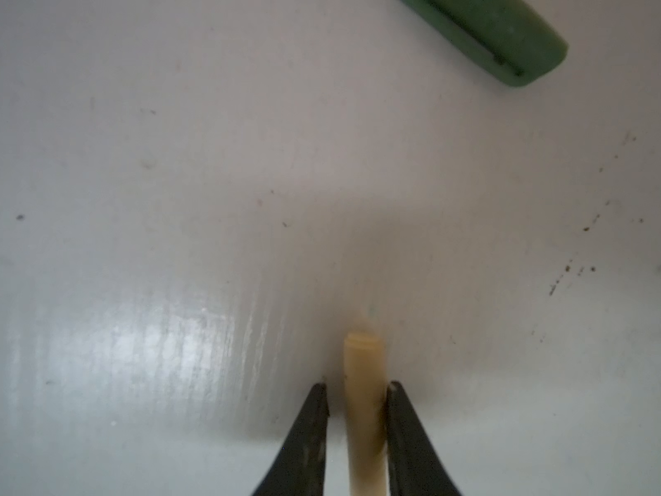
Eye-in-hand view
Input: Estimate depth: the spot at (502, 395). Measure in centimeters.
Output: About 10.9 centimeters from the camera.
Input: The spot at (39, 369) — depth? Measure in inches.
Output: 3.4 inches, roughly.
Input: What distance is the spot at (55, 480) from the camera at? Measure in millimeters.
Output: It's roughly 93 millimeters from the lens.
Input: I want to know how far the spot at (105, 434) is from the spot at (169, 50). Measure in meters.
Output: About 0.104 meters, straight-line.
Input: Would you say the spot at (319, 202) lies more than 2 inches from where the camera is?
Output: Yes
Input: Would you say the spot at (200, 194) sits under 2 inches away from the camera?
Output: No
